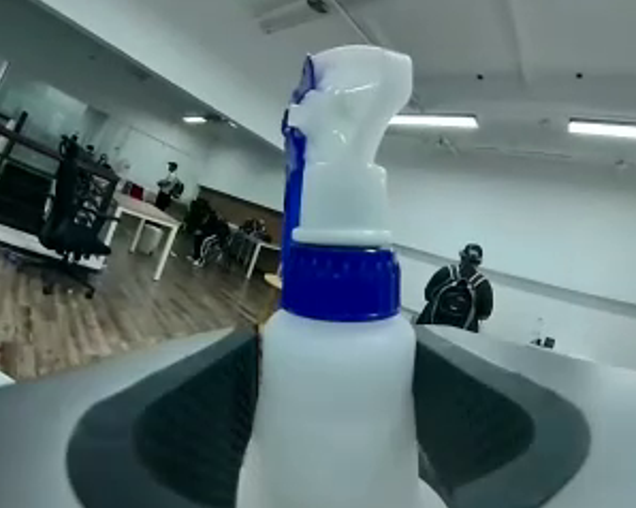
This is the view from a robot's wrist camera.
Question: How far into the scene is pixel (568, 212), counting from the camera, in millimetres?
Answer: 3048 mm.

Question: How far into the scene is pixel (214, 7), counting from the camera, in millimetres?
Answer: 2626 mm.

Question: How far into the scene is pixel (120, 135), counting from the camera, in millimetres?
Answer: 5048 mm.

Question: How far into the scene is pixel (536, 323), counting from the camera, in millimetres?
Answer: 3210 mm.

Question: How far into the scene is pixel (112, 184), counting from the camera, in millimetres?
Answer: 2811 mm.

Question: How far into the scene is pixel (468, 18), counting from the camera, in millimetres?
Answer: 2043 mm.

